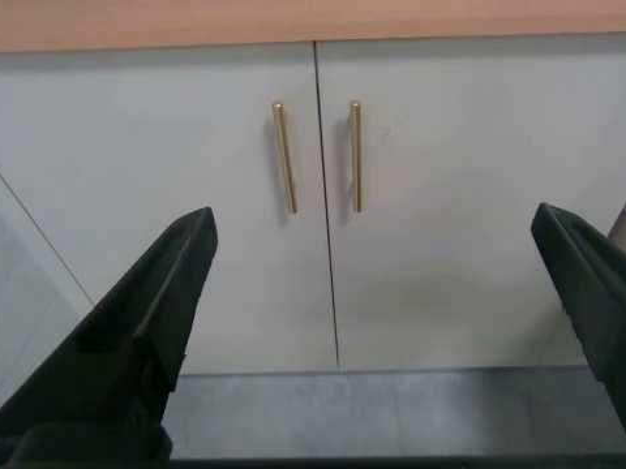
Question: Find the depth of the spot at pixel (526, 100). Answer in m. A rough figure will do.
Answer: 0.44 m

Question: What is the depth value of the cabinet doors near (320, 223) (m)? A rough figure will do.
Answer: 0.57 m

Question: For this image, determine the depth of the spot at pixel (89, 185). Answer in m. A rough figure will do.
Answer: 0.53 m

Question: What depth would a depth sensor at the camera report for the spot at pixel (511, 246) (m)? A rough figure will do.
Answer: 0.60 m

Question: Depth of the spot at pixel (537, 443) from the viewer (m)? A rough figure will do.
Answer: 0.82 m

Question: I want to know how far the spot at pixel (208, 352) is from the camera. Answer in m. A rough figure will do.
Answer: 0.80 m

